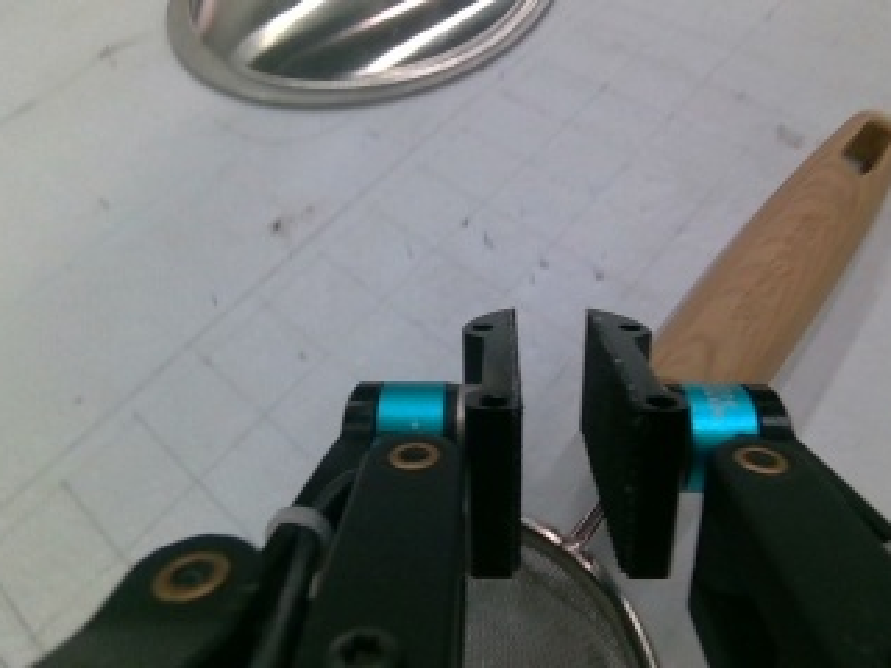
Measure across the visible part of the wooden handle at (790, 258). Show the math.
Actual size ~ 2.2 cm
Opposite edges: (747, 223), (827, 288)
Apparent size = sqrt((827 - 747)**2 + (288 - 223)**2) = 103 px
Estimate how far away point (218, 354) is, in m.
0.15
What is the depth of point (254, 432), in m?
0.14
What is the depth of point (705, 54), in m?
0.19
